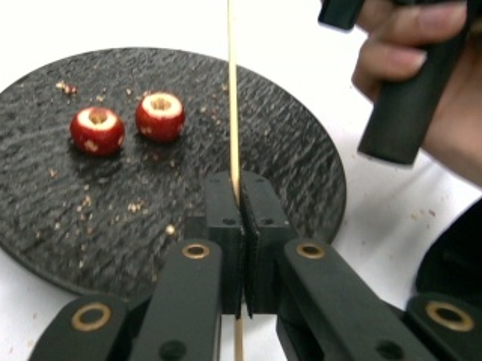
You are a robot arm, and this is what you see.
The estimated width of the cored red fruit located at column 97, row 128 is 0.028 m.
The estimated depth of the cored red fruit located at column 97, row 128 from the camera is 0.179 m.
The rough black round plate located at column 77, row 211 is at a depth of 0.158 m.
A string stretched from the rough black round plate located at column 77, row 211 to the cored red fruit located at column 97, row 128 would measure 0.048 m.
